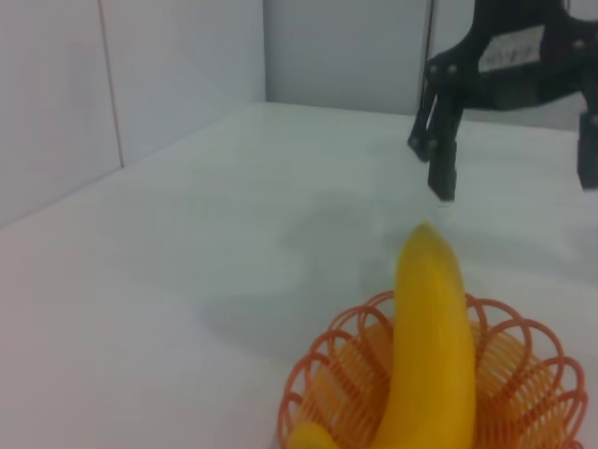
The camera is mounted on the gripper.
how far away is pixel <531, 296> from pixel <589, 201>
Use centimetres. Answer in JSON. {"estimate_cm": 21.3}
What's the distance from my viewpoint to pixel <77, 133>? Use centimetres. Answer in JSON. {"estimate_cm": 61.2}
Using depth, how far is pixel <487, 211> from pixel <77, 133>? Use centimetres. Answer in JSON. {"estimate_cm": 40.3}
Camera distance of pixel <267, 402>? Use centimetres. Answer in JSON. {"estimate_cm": 35.2}
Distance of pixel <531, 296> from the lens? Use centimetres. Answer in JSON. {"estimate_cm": 45.6}
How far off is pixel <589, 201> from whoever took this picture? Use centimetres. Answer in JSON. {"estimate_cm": 61.8}
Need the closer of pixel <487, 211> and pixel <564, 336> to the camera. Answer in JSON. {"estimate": "pixel <564, 336>"}
